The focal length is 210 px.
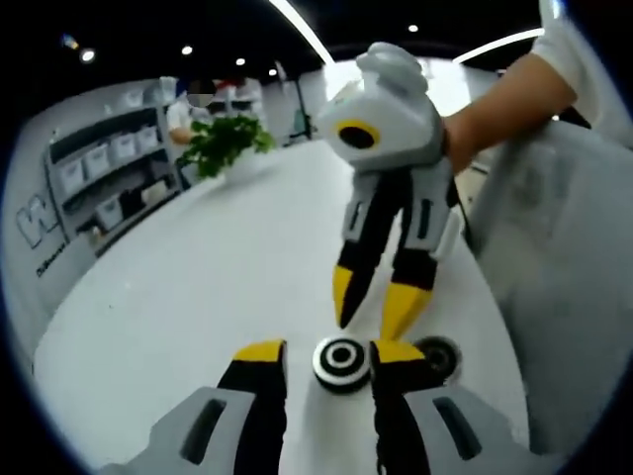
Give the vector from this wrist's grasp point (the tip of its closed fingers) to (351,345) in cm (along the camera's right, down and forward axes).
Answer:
(1.6, 1.3, 1.7)

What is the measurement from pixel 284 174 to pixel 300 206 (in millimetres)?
343

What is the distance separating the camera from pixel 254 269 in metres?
0.266

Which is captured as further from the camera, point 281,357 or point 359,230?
point 359,230

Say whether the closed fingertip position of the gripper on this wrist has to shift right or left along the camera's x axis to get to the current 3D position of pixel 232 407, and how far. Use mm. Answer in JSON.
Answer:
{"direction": "left", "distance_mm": 34}

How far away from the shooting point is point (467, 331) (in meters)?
0.135

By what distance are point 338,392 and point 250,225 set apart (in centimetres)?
34.0

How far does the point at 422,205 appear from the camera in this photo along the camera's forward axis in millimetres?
123

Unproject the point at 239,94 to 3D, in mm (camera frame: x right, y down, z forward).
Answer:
(-1569, -2784, 2999)

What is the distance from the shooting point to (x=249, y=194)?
586 millimetres

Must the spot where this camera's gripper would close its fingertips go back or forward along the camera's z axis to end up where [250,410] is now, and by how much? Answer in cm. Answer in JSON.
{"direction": "back", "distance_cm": 6.5}

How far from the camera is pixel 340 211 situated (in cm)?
36.6

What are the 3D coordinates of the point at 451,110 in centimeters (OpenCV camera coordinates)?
(289.1, -297.5, 336.8)

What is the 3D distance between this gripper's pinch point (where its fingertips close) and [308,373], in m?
0.050

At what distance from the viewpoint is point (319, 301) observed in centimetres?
20.2

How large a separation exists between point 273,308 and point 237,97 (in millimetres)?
4173

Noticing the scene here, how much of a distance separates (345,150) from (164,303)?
1.000 feet

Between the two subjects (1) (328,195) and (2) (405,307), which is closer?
(2) (405,307)

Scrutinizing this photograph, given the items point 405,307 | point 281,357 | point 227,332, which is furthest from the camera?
point 227,332

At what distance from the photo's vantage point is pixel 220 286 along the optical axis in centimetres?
24.7

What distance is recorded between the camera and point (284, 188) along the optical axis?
55.3cm

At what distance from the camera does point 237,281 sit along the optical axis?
0.249 meters

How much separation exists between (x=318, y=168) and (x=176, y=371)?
674 mm

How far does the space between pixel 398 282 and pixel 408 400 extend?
0.080m

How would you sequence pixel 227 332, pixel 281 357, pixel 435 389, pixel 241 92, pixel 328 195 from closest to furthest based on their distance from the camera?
pixel 435 389, pixel 281 357, pixel 227 332, pixel 328 195, pixel 241 92

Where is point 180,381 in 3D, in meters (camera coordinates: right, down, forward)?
(-0.136, 0.132, 0.131)

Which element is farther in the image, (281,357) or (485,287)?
(485,287)
